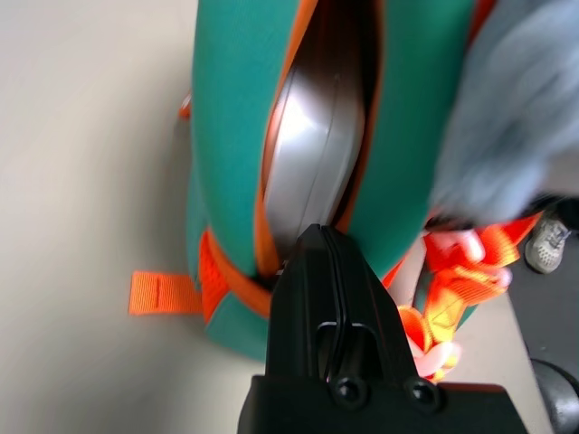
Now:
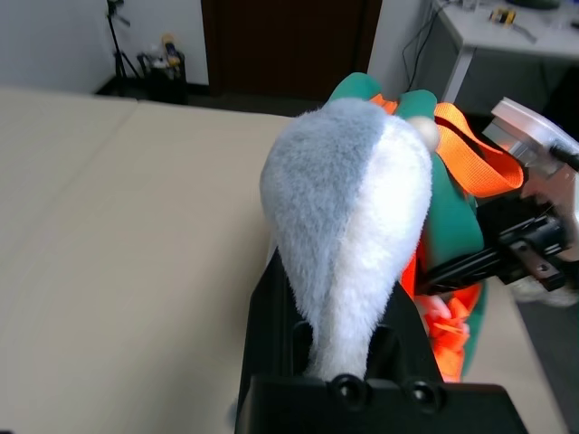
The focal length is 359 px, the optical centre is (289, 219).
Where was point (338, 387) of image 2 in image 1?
on the gripper
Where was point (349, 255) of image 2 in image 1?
moved
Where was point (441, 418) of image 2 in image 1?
on the gripper
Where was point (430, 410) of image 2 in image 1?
on the gripper
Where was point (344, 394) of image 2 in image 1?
on the gripper
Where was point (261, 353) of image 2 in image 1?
on the gripper
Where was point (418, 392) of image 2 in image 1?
on the gripper
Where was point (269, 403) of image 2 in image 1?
on the gripper
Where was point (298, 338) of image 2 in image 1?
on the gripper
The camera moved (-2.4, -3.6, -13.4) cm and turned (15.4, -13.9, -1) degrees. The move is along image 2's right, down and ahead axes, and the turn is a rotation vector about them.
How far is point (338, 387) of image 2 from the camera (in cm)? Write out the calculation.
Same point in image 1: it moves with the camera, so can't triangulate
Estimated depth: about 6.1 cm
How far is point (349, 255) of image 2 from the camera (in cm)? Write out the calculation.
Same point in image 1: it moved, so can't triangulate
Estimated depth: about 8.2 cm
